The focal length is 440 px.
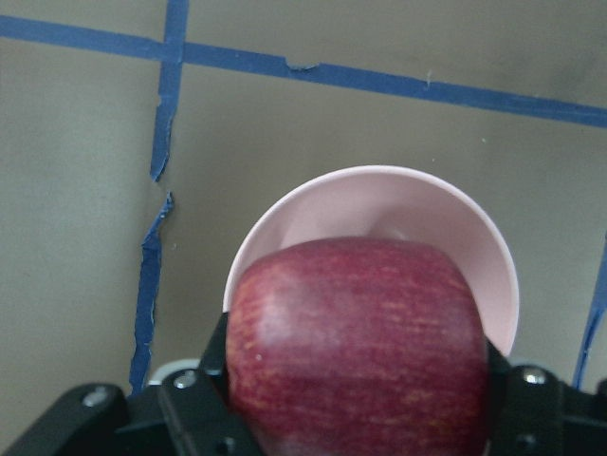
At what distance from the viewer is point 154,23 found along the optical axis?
213 millimetres

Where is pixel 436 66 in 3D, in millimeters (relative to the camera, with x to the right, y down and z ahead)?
(63, -81, 224)

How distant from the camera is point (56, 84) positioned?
0.214 metres

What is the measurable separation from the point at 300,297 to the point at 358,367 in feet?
0.081

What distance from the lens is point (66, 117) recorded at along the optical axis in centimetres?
21.7

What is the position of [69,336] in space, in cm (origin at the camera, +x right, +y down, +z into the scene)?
(-12.7, 5.8, 23.2)

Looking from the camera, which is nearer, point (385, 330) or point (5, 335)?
point (385, 330)

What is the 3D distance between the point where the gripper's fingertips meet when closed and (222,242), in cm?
9.6

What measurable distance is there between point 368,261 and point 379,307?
0.051 ft

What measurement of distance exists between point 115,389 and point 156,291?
0.132 m

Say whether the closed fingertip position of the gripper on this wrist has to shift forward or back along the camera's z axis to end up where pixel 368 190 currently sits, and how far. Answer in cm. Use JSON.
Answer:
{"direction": "forward", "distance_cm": 5.4}

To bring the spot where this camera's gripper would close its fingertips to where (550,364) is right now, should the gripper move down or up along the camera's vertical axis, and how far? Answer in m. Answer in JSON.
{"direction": "down", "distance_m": 0.039}

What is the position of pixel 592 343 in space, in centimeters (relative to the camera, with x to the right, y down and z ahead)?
(15.8, 6.6, 24.9)

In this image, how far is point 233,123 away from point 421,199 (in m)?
0.100

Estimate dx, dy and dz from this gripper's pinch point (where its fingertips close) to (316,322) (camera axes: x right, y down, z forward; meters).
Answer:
(-0.010, -0.013, -0.040)

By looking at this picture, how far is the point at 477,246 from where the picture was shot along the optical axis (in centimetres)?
20.4

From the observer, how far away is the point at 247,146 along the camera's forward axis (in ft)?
0.735

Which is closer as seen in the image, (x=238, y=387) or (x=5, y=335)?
(x=238, y=387)

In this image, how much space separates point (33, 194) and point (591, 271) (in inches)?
11.67

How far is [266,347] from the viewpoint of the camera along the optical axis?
0.388ft

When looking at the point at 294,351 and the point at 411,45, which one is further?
the point at 411,45

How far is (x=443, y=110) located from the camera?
0.227 m

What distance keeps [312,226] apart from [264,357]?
106 mm

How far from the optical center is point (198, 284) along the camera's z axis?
232 mm

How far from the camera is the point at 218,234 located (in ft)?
0.752
